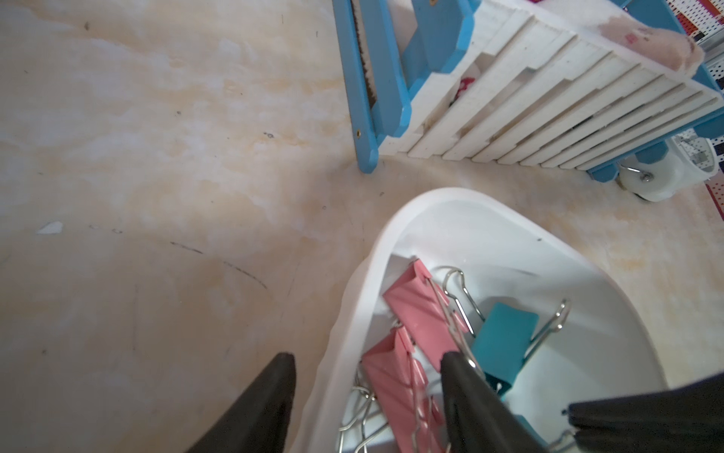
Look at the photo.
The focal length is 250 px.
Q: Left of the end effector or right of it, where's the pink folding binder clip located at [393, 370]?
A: right
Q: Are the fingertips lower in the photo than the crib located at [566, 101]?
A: yes
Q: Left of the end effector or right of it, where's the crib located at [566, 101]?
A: right
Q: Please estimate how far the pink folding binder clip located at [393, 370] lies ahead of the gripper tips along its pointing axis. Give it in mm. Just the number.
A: 17
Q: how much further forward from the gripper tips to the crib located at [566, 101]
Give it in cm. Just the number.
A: 11
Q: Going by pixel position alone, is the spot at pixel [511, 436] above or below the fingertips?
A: below
